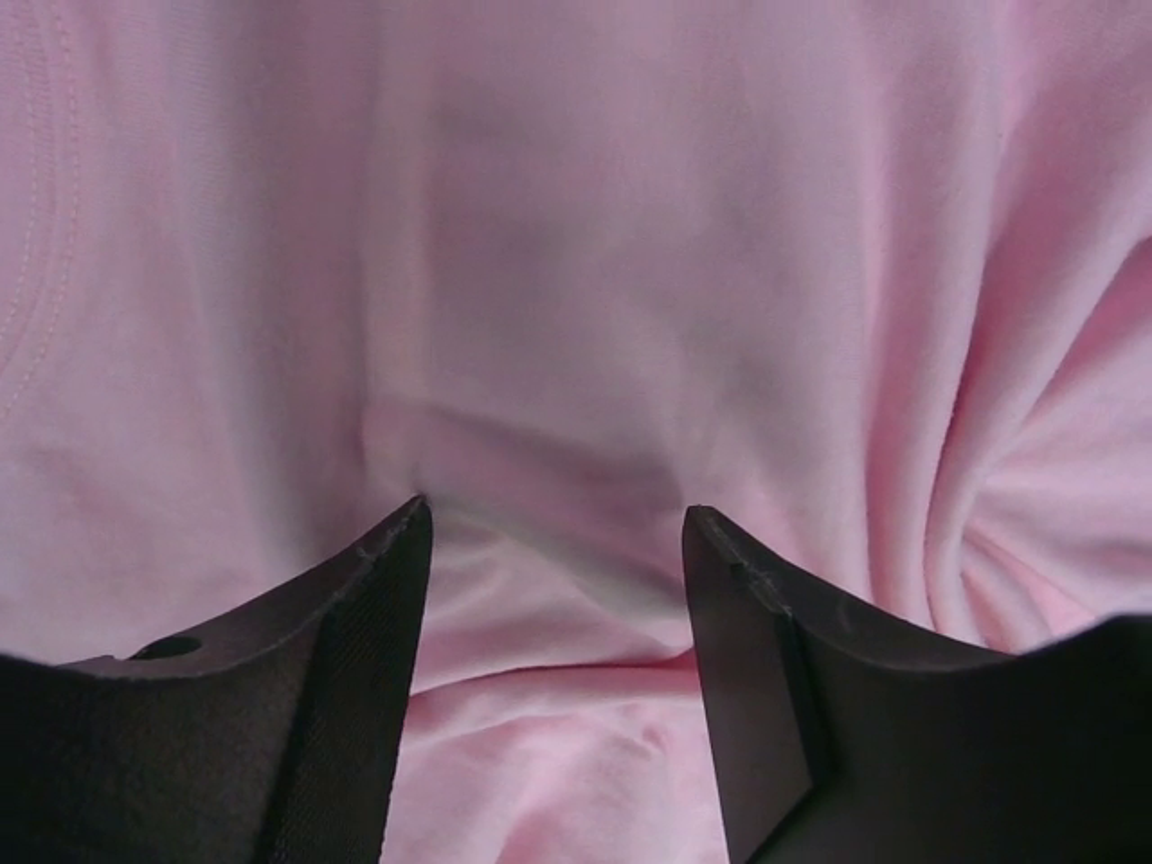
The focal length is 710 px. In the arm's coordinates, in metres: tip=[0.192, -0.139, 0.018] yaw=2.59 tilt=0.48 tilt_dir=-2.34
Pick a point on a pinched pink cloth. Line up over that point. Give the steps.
Pinched pink cloth: pixel (578, 270)
Spot straight below the gripper: (557, 502)
Gap right in the picture ≈ 0.004 m
Gap up in the picture ≈ 0.051 m
Picture right, in the arm's axes = (cos(yaw), sin(yaw)) = (cos(2.59), sin(2.59)) = (-0.852, 0.524)
Picture up, in the arm's axes = (-sin(yaw), cos(yaw)) = (-0.524, -0.852)
Move = gap right * picture right + gap up * picture up = 0.004 * (-0.852, 0.524) + 0.051 * (-0.524, -0.852) = (-0.030, -0.041) m
Target = tip + move = (0.192, -0.139) + (-0.030, -0.041) = (0.162, -0.180) m
Distance to move = sqrt((-0.030)^2 + (-0.041)^2) = 0.051 m
Lined up before moving (within 0.02 m)? 0.051 >= 0.02, so no
